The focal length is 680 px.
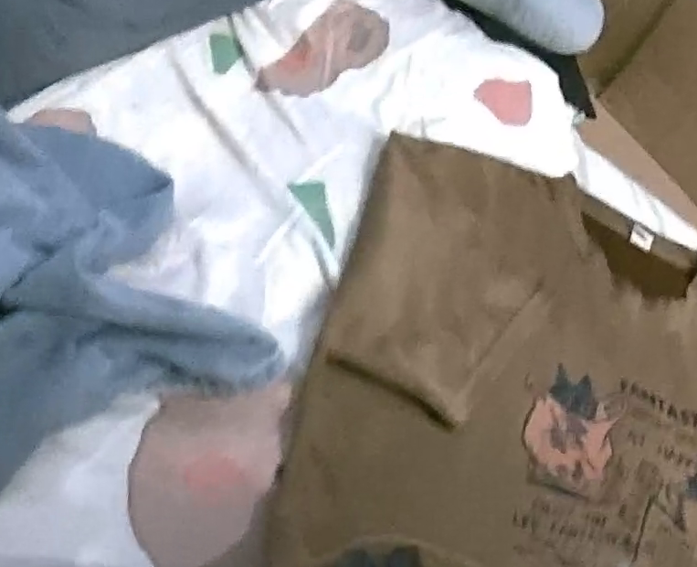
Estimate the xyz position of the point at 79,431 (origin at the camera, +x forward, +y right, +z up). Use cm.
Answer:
(38.2, -16.4, -8.4)

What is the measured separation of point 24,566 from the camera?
32.3 centimetres

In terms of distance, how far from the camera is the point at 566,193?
0.65m

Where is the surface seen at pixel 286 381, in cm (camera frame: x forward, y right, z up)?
(45.1, -4.2, -6.5)

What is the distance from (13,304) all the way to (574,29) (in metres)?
0.65

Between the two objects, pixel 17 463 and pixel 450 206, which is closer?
pixel 17 463

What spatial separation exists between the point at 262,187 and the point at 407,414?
210mm

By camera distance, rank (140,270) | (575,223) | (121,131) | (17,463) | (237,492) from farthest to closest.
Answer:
(575,223), (121,131), (140,270), (237,492), (17,463)

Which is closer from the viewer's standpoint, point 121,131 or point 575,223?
point 121,131

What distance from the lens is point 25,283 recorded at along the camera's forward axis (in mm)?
359

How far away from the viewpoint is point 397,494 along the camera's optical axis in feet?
1.39

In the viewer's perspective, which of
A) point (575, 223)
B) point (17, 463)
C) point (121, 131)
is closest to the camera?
point (17, 463)

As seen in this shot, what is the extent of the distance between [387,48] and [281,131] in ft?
0.51

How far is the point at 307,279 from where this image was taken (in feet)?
1.63

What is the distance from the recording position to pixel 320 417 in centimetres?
43.7

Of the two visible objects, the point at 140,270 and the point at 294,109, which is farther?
the point at 294,109

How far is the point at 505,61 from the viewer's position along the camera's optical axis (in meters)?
0.67

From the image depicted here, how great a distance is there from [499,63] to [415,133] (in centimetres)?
13.3

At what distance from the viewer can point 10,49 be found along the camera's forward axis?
1.543ft

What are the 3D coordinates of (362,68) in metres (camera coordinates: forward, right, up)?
(0.637, 0.012, 0.210)

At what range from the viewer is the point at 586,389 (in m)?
0.53

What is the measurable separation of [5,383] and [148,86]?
12.51 inches

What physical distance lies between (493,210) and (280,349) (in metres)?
0.26
